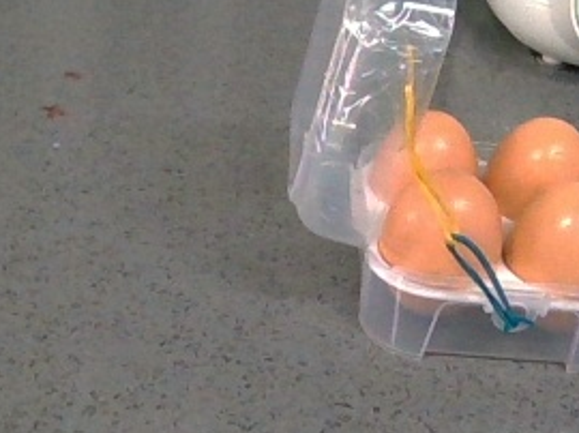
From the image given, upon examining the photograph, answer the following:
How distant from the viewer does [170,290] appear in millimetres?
332

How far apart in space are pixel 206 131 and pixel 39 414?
212 mm

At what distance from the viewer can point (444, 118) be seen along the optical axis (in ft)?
1.116

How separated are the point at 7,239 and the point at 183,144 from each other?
114mm

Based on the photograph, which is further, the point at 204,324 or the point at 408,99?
the point at 204,324

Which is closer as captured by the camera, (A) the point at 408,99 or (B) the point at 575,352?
(A) the point at 408,99

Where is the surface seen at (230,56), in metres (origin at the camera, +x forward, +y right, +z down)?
(0.538, -0.038, -0.101)

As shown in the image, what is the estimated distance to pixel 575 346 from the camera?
0.308m

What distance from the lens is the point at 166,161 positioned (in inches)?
16.48

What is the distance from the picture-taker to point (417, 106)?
0.272 meters

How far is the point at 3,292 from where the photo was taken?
322mm

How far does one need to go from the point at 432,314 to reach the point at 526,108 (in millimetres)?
248

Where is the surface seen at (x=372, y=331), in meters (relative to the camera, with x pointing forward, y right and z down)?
(0.315, 0.030, 0.042)

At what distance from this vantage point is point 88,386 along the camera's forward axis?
0.284 m

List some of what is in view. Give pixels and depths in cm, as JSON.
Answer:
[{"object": "box", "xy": [490, 326], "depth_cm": 30.3}]

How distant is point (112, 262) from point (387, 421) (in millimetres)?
129

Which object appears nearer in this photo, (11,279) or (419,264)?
(419,264)

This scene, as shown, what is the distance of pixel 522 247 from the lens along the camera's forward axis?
304 mm
